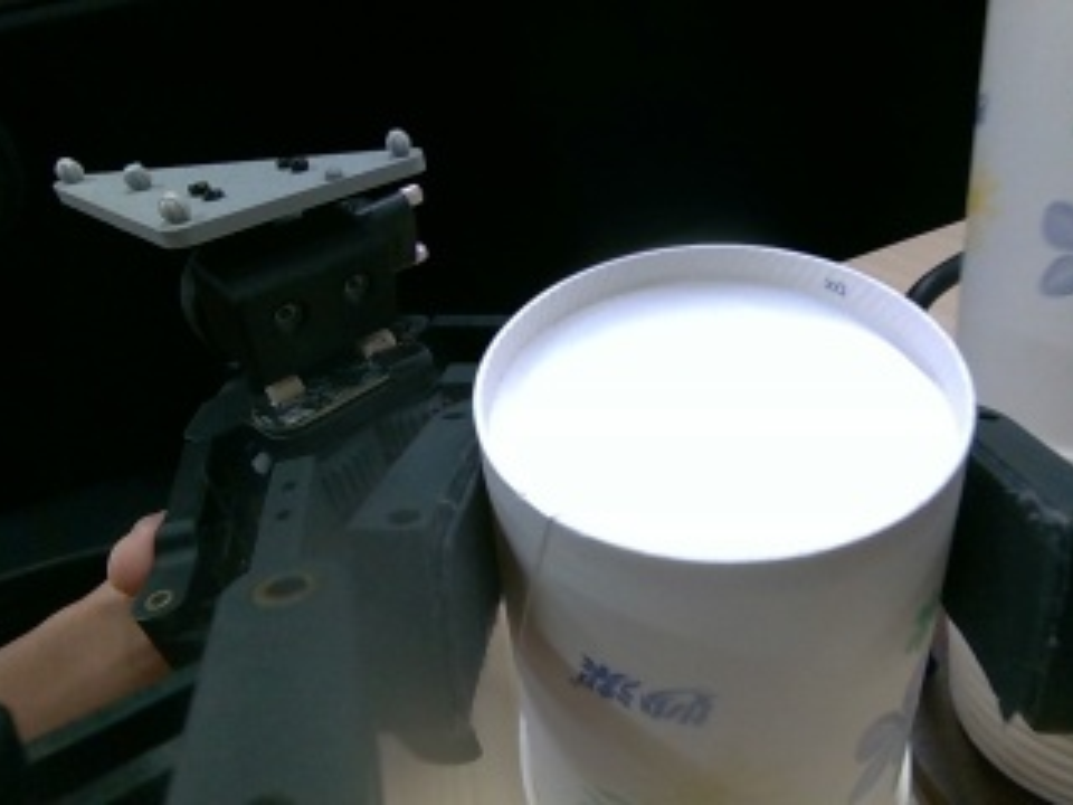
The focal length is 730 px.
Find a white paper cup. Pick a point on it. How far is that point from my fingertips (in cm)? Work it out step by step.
Where the fingertips would meet: at (707, 444), depth ~ 11.2 cm
White paper cup: at (725, 400), depth ~ 8.4 cm
Forward = object depth - fingertip depth = 8.4 - 11.2 = -2.8 cm
Right of the fingertips ~ 0.0 cm
Down from the fingertips ~ -0.7 cm
Distance = sqrt(forward**2 + right**2 + down**2) = sqrt((-2.8)**2 + 0.0**2 + (-0.7)**2) = 2.9 cm
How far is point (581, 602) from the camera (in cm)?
7.3
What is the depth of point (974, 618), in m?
0.087
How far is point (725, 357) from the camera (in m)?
0.089
